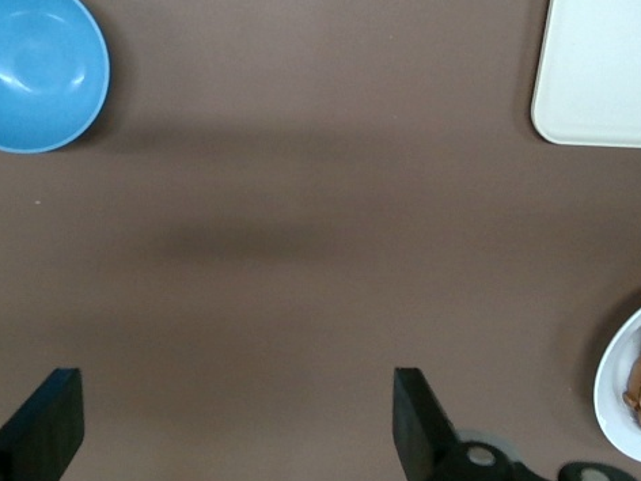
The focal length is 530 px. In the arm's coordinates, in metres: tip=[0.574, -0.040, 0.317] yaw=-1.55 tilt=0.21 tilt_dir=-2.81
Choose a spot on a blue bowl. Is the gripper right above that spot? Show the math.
Blue bowl: pixel (14, 48)
Where the gripper would land: (237, 148)
Error right in the image ≈ -0.177 m
Error up in the image ≈ 0.092 m
Image right, in the arm's axes = (cos(yaw), sin(yaw)) = (cos(-1.55), sin(-1.55)) = (0.021, -1.000)
Image up, in the arm's axes = (-sin(yaw), cos(yaw)) = (1.000, 0.021)
Move = error right × image right + error up × image up = -0.177 × (0.021, -1.000) + 0.092 × (1.000, 0.021) = (0.088, 0.179) m
Target = tip + move = (0.574, -0.040) + (0.088, 0.179) = (0.662, 0.139) m
Distance to move = √(0.088² + 0.179²) = 0.199 m
Lined up (within 0.02 m)? 0.199 ≥ 0.02, so no
